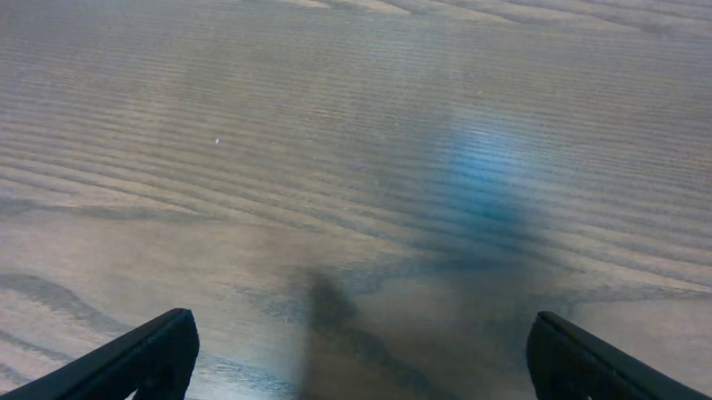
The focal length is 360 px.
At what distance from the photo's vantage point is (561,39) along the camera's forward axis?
0.810ft

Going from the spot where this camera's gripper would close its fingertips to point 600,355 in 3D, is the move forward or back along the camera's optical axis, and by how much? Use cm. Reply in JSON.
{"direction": "back", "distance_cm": 2.7}

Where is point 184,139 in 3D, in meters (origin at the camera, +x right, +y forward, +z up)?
(-0.111, 0.228, 0.039)

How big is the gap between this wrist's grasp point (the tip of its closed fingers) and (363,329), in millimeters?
81

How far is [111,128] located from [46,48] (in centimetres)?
11.1

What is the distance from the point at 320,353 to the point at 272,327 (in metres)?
0.03

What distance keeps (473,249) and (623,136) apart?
11.8 centimetres

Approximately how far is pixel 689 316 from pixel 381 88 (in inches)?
7.91

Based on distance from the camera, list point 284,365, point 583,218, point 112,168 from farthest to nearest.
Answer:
point 112,168, point 583,218, point 284,365

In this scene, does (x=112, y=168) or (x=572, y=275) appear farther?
(x=112, y=168)

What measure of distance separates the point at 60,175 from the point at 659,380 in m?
0.29

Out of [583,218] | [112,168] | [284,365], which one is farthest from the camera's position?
[112,168]

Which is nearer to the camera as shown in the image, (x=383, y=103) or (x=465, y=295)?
(x=465, y=295)

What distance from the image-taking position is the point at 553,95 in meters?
0.23

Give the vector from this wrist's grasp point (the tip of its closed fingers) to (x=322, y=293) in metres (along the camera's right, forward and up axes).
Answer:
(-0.018, 0.085, -0.013)

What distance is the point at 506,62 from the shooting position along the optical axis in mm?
240

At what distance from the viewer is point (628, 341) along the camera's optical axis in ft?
0.53

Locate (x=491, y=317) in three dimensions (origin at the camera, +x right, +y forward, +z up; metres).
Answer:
(0.063, 0.170, -0.055)

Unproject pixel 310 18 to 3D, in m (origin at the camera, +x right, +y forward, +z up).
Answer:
(-0.036, 0.271, 0.138)

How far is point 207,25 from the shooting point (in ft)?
0.90

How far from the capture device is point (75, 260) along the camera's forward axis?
0.20m

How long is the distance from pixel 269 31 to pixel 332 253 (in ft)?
0.59

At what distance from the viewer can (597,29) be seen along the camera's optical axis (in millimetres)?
249

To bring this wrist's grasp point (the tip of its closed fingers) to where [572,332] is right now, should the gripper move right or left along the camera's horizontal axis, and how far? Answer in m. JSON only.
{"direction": "right", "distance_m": 0.047}

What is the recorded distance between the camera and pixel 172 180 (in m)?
0.21

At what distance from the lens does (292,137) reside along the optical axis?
0.22m
